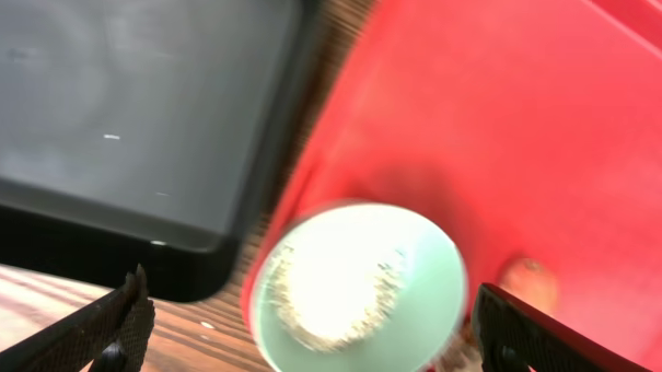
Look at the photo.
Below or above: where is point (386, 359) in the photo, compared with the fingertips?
In the photo, point (386, 359) is below the fingertips.

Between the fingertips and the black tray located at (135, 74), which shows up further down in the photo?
The fingertips are further down in the photo.

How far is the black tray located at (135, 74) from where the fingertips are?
That's about 6 inches.

